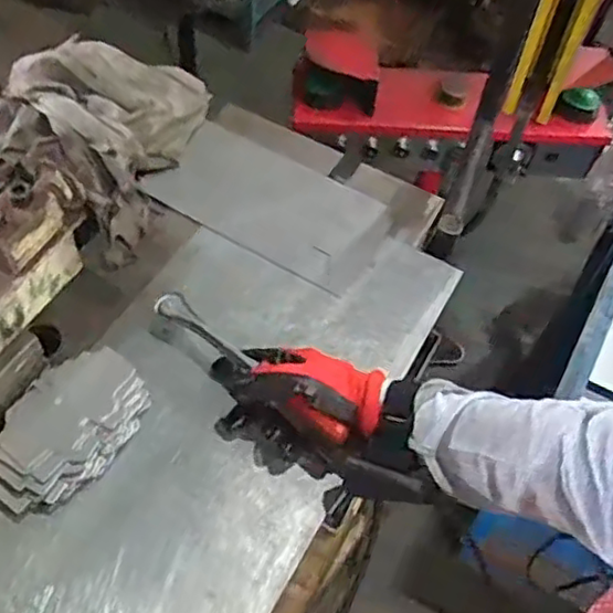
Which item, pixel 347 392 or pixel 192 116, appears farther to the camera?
pixel 192 116

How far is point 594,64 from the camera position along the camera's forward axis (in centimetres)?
130.6

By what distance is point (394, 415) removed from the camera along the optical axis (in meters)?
0.557

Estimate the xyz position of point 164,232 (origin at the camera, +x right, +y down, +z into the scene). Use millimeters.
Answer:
(-149, -78, 763)

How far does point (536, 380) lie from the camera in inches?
73.01

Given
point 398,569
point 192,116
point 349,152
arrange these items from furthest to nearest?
point 398,569 → point 349,152 → point 192,116

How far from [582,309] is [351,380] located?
134.6 cm

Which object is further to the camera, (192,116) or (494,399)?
(192,116)

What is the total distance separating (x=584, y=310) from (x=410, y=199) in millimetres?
1119

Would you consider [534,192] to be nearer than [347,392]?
No

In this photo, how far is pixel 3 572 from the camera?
0.563m

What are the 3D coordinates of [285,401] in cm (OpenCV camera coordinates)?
(-1.7, 7.7, 59.3)

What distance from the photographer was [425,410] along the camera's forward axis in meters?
0.540

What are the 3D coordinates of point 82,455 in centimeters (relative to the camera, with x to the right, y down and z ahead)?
(-17.6, 11.7, 58.1)

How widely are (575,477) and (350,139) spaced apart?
0.952 m

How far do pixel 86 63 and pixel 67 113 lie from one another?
7.2 centimetres

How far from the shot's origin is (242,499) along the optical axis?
1.996ft

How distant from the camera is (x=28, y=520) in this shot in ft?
1.909

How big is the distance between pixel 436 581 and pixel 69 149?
126.0 centimetres

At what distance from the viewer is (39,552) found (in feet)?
1.872

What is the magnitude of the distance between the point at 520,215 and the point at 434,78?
1.925 feet

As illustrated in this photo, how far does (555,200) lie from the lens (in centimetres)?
170.6

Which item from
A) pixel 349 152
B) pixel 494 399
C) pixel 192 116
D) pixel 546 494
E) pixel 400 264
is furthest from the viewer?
pixel 349 152
